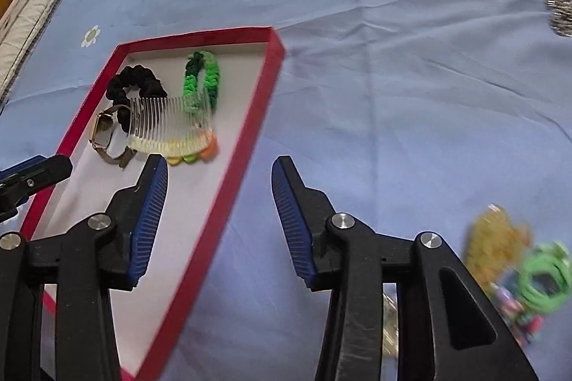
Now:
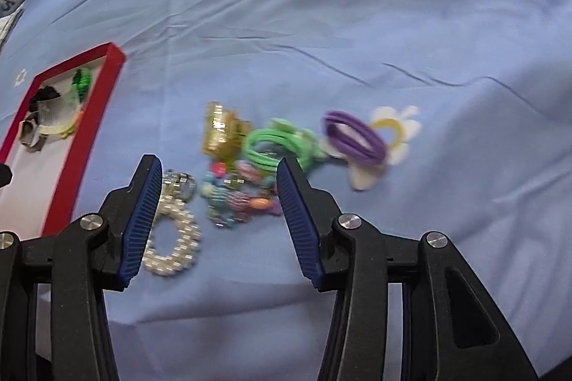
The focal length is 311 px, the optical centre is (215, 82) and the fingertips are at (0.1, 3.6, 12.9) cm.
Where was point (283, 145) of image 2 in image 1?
[554, 278]
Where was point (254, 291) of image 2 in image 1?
out of view
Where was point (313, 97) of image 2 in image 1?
out of view
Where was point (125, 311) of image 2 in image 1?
out of view
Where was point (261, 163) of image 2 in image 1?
[531, 301]
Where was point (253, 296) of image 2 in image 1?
out of view
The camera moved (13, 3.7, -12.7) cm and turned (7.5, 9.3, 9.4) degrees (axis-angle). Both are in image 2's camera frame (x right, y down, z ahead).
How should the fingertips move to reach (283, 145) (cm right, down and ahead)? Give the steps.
Same point in image 1: (554, 278)
Lens distortion: too large to triangulate
Estimated depth ~ 20.1 cm
Right of the camera ~ 4.5 cm
Down from the camera ~ 4.2 cm
Offset = (right, down, depth) - fingertips = (4.5, 4.2, 20.1) - (0.1, 3.6, 12.9) = (4.4, 0.6, 7.2) cm
Is that point where the fingertips would close? no
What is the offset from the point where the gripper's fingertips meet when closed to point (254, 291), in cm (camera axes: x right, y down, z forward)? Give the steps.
Same point in image 1: out of view, so can't triangulate
Estimated depth ~ 15.2 cm
Right of the camera ~ 2.3 cm
Down from the camera ~ 12.3 cm
Offset = (right, down, depth) - fingertips = (2.3, 12.3, 15.2) - (0.1, 3.6, 12.9) = (2.2, 8.7, 2.3) cm
Is that point where the fingertips would close? no
